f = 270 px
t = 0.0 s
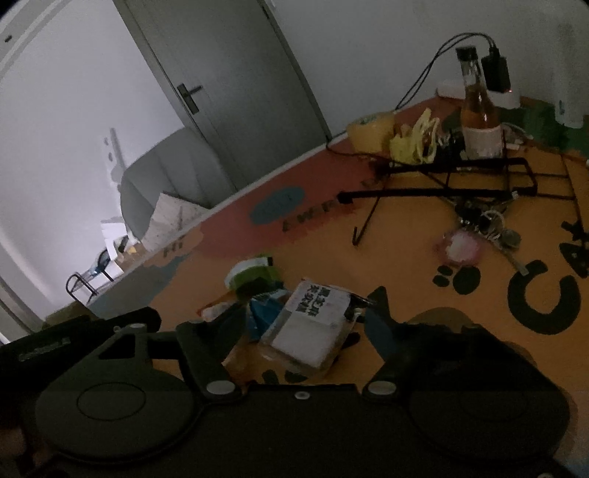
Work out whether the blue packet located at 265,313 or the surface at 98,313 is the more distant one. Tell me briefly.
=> Probably the surface at 98,313.
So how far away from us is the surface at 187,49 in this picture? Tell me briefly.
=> It's roughly 1340 mm from the lens.
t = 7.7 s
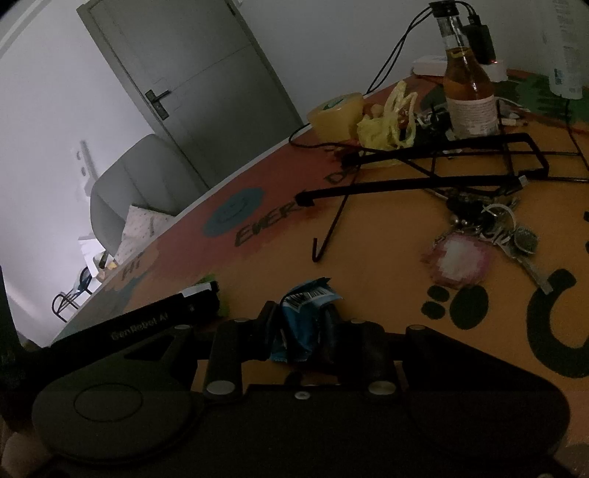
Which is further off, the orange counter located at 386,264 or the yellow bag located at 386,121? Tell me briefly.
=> The yellow bag.
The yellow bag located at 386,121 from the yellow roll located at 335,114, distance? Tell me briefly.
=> Straight line: 84 mm.
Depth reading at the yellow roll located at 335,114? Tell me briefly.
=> The camera is 305 mm from the yellow roll located at 335,114.
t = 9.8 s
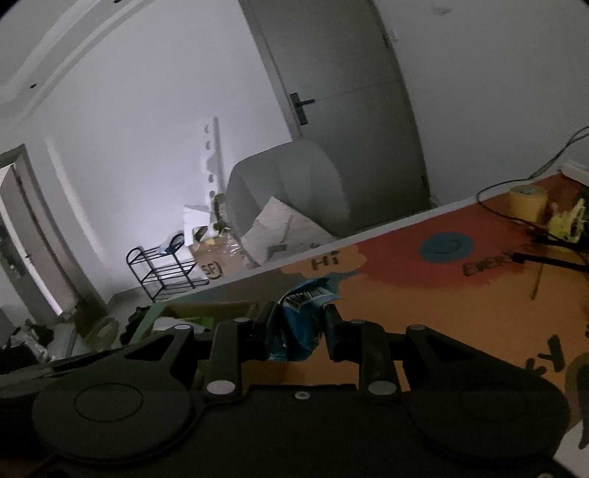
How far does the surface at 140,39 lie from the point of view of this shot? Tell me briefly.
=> 1375 mm or so.
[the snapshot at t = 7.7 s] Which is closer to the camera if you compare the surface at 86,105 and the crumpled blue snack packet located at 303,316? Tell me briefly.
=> The crumpled blue snack packet located at 303,316 is in front.
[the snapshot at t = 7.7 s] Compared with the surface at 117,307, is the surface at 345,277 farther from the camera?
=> no
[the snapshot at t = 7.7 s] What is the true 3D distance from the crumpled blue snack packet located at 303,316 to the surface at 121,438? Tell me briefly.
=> Roughly 93 mm.
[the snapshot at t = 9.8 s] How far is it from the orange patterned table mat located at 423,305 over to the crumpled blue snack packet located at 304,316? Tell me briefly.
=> About 260 mm.
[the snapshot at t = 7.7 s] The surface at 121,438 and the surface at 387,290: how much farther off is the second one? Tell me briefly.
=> That's about 132 mm.
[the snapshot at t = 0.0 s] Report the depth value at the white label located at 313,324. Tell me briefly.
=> Looks like 192 mm.
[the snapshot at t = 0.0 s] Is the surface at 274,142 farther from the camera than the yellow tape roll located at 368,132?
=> yes
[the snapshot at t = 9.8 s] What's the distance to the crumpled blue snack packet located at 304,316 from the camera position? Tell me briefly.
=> Close to 121 mm.
